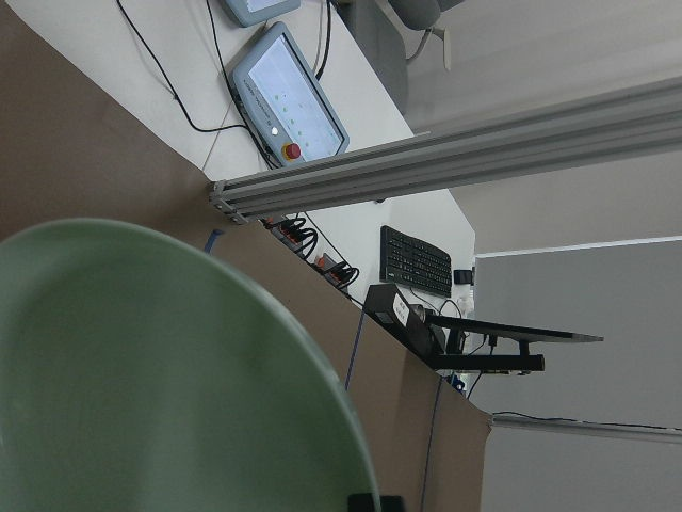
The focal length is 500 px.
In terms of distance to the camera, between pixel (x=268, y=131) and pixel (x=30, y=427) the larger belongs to pixel (x=268, y=131).
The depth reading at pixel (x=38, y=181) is 49.8 centimeters.
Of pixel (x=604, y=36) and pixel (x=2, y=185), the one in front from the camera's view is pixel (x=2, y=185).
